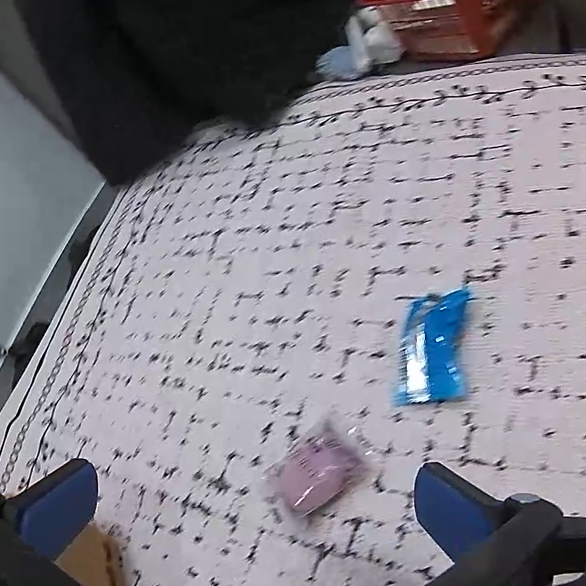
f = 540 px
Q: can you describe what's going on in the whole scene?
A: a gripper with two padded fingers is pointing down at a patterned cloth with a couple of small shiny packets lying on it. something dark and fuzzy hangs over the far side, and there's a reddish container near the top edge.
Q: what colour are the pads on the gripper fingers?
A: dark blue
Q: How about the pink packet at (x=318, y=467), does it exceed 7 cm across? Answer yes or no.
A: no
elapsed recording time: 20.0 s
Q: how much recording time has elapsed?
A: 20.0 s
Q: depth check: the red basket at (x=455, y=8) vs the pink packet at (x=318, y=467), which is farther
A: the red basket
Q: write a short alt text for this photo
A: a gripper hovers over a pale cloth with dark dashed markings and two small wrapped items on it.
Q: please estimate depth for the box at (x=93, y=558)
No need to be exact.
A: about 32 cm
